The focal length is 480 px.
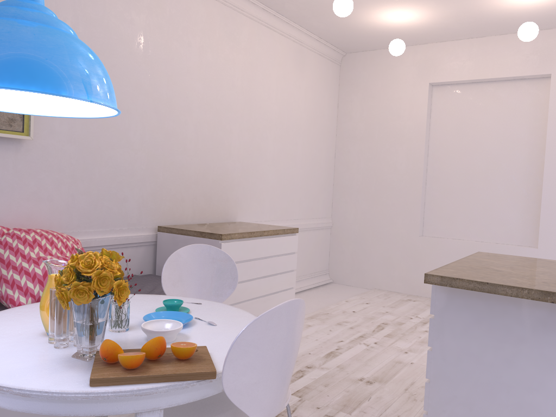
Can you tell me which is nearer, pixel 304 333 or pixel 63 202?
pixel 63 202

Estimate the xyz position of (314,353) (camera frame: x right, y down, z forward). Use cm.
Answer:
(27, 105, 349)

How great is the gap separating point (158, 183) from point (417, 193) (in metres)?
3.17

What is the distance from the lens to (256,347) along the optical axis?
56.6 inches

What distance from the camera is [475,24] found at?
486 centimetres

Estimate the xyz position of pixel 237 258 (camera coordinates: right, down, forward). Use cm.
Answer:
(-30, 37, 355)

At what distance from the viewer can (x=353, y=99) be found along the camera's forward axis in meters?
6.08

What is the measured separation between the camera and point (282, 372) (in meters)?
1.53

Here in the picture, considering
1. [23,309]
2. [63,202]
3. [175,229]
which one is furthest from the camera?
[175,229]

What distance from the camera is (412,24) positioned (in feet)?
16.3

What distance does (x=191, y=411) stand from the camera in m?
1.60

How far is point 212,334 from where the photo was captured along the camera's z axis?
5.94ft

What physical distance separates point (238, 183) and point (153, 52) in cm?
146

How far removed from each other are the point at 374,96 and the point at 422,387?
12.7ft

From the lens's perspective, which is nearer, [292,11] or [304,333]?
[304,333]

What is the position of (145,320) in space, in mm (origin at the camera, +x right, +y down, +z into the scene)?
(-519, 436, 1882)

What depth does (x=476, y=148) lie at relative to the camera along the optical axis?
540cm

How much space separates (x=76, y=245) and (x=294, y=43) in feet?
11.1

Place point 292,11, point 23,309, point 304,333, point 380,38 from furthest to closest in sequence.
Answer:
point 380,38
point 292,11
point 304,333
point 23,309

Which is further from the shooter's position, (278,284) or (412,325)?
(412,325)

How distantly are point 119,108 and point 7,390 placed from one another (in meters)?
2.49

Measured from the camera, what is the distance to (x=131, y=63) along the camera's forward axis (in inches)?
137

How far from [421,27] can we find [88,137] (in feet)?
11.8
